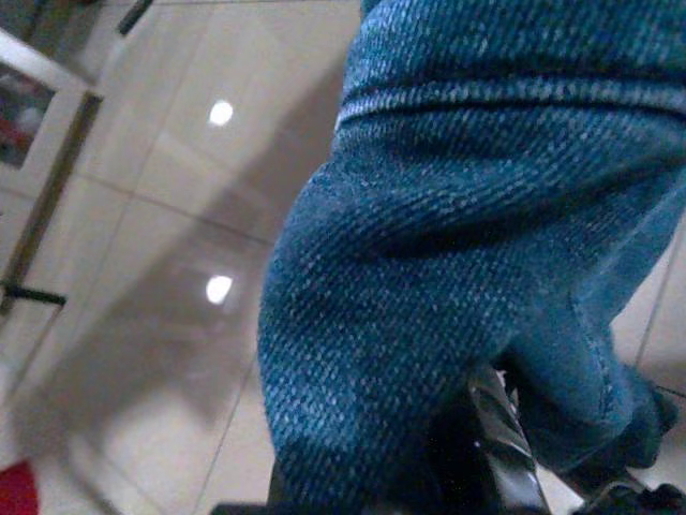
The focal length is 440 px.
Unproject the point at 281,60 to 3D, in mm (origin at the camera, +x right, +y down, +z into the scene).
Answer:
(-143, -441, 963)

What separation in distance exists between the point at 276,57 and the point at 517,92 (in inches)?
40.53

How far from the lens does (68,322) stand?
109.5 centimetres

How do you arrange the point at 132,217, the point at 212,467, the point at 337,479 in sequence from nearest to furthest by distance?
the point at 337,479
the point at 212,467
the point at 132,217

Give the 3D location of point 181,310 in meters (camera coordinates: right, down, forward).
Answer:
(-0.353, 0.115, 0.927)

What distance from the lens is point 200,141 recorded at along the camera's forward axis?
1.026 m

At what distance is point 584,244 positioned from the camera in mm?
61

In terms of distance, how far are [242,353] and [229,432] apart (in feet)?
0.483

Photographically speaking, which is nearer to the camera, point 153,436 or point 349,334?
point 349,334

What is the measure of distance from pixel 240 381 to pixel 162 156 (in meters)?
0.609

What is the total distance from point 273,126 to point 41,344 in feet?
2.788

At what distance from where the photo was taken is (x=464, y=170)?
0.055 meters

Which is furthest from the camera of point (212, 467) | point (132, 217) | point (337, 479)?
point (132, 217)

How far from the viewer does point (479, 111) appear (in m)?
0.054

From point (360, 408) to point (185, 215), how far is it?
39.92 inches

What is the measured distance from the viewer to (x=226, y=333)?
862mm

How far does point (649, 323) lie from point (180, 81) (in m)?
1.133

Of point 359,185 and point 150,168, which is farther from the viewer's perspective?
point 150,168

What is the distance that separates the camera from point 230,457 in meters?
0.791

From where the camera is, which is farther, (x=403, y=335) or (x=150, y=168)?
(x=150, y=168)

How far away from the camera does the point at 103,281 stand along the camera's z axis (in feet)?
3.503

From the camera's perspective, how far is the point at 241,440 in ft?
2.593

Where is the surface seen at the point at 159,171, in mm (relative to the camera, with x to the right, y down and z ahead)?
(-463, -214, 1068)
